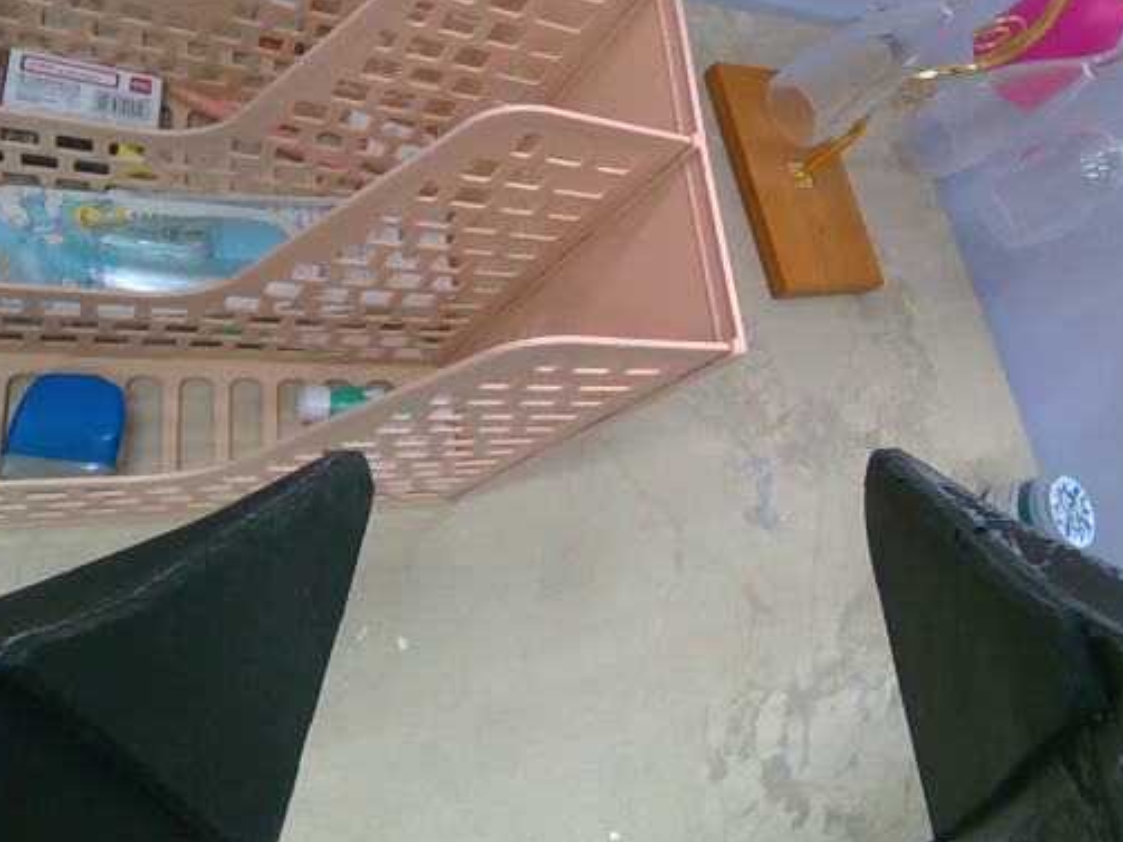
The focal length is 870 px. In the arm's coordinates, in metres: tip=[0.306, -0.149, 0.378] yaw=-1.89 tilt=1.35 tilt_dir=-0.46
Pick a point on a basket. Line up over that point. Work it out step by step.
Basket: at (525, 275)
Where the gripper would land: (248, 660)
Error right in the image ≈ 0.067 m
Error up in the image ≈ 0.162 m
Image right, in the arm's axes = (cos(yaw), sin(yaw)) = (cos(-1.89), sin(-1.89)) = (-0.314, -0.949)
Image up, in the arm's axes = (-sin(yaw), cos(yaw)) = (0.949, -0.314)
Move = error right * image right + error up * image up = 0.067 * (-0.314, -0.949) + 0.162 * (0.949, -0.314) = (0.133, -0.114) m
Target = tip + move = (0.306, -0.149) + (0.133, -0.114) = (0.439, -0.263) m
Distance to move = sqrt(0.133^2 + (-0.114)^2) = 0.175 m
Lined up before moving (within 0.02 m)? 0.175 >= 0.02, so no
